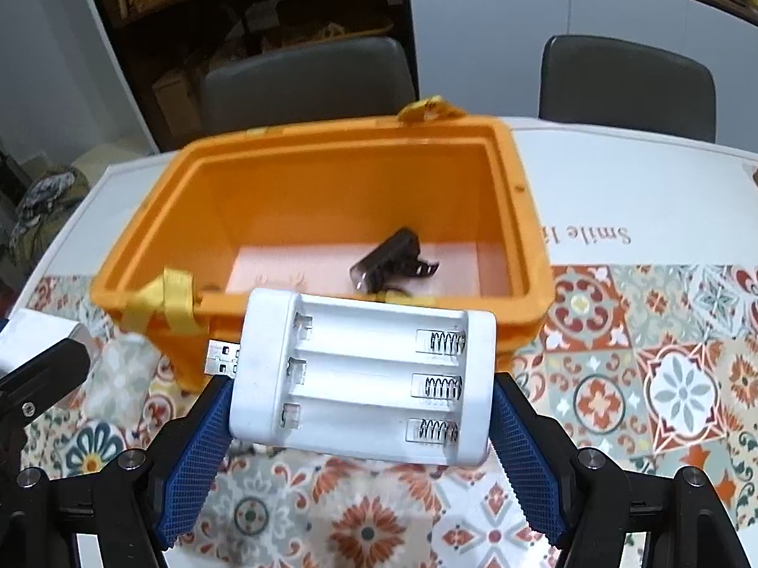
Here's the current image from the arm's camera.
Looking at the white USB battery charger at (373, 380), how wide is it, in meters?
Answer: Maybe 0.045 m.
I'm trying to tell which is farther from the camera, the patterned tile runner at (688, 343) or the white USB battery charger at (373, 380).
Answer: It would be the patterned tile runner.
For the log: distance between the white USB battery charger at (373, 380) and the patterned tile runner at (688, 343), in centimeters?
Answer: Roughly 36.2 cm.
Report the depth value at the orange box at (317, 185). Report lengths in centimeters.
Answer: Somewhere near 35.1 cm.
